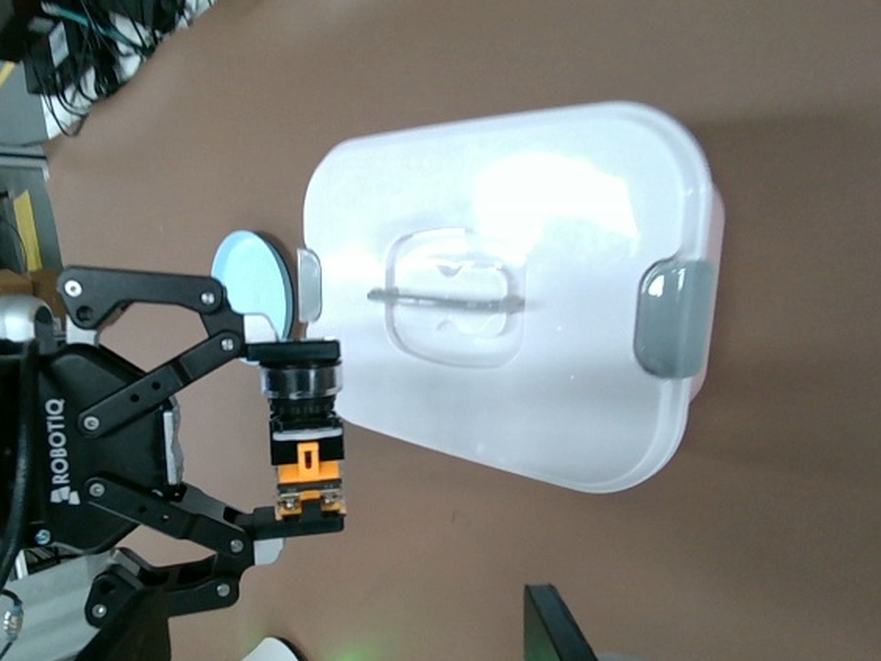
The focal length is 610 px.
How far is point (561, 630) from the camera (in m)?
0.124
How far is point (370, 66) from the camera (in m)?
0.642
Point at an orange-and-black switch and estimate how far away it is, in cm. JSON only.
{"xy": [306, 436], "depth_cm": 24.5}
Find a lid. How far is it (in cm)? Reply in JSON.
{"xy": [569, 235], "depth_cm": 36.4}
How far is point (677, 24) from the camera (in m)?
0.442
